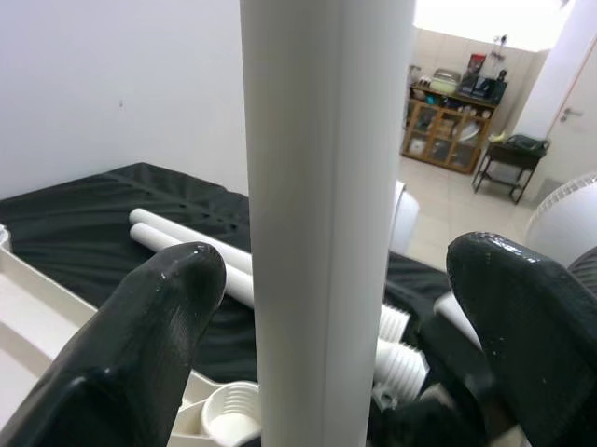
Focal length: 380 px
From this vantage point, how far off is the leg located at (326, 224)?
A) 3.1cm B) 8.7cm C) 6.2cm D) 4.4cm
B

From this vantage point, how far off is the surface at (187, 218)?
A) 124.3cm B) 56.9cm
B

From this vantage point, how far off is the surface at (359, 424)?
A) 8.4cm B) 11.9cm
B

From this vantage point, how far off is the surface at (231, 394)?
A) 25.8cm B) 16.3cm
A

From this vantage point, how far off is the surface at (293, 354)?
A) 19.3cm B) 10.2cm
B

From this vantage point, how far off is the surface at (492, 250)?
A) 15.9cm B) 8.5cm C) 29.9cm D) 56.0cm
B

Would you say the surface at (321, 15) lies more than 20cm from where the camera is?
A) No B) Yes
A

What's the distance from my viewpoint to the surface at (450, 249)?
A) 9.8cm B) 18.0cm
A

